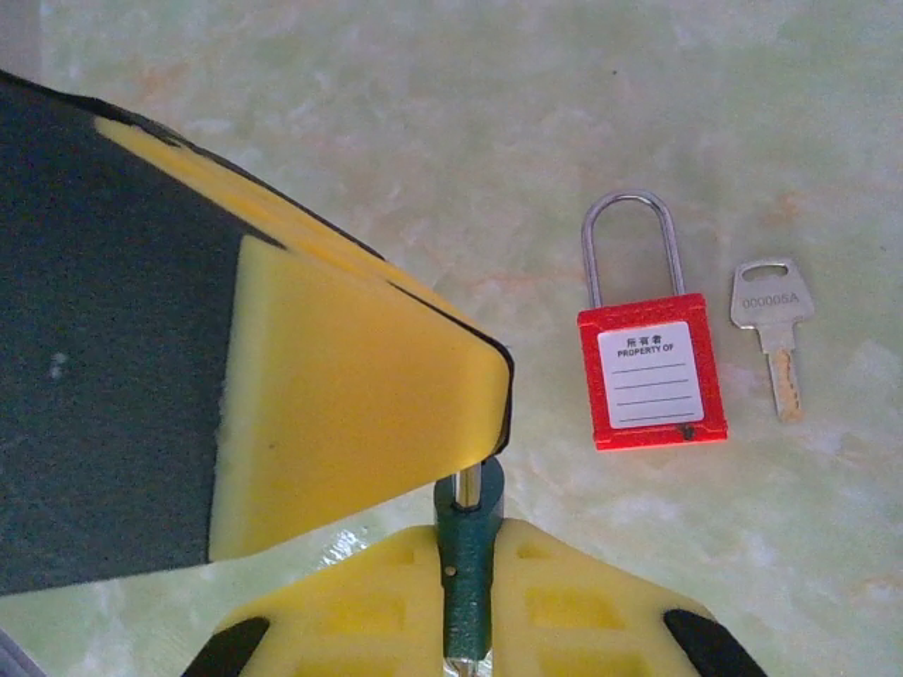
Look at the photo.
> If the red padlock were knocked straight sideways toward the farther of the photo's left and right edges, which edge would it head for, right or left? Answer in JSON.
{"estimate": "left"}
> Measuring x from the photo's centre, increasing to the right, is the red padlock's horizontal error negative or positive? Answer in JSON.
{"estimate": "positive"}
